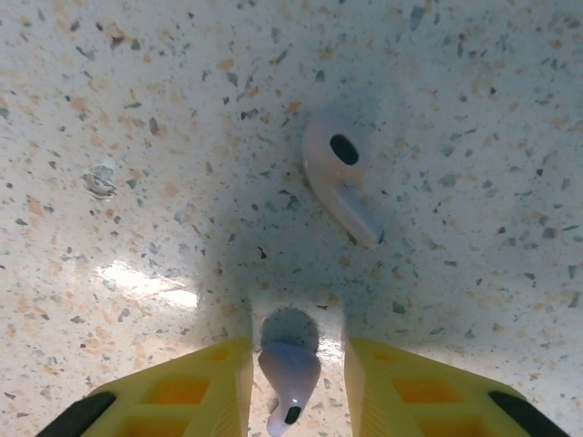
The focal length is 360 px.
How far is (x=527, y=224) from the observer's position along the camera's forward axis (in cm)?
8.5

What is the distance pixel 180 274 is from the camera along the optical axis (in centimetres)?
9.2

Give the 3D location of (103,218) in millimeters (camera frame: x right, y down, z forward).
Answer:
(-47, -1, 88)

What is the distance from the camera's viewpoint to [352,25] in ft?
0.241

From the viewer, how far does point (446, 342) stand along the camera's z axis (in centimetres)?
9.6

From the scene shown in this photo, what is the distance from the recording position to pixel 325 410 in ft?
0.343

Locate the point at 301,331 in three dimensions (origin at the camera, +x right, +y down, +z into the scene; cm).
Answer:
(0.2, 3.0, 9.6)

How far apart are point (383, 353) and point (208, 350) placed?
0.040 meters

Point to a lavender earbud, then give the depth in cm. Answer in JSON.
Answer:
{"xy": [290, 369], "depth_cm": 9.0}

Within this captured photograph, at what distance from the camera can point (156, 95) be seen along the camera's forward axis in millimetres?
79

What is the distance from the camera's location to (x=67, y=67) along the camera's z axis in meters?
0.078

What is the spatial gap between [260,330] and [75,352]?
0.179 feet

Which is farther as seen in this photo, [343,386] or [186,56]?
[343,386]

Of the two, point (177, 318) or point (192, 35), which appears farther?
point (177, 318)

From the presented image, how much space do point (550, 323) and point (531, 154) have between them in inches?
1.83

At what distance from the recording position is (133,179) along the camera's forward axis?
8.5cm

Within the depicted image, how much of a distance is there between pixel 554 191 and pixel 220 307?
3.41 inches
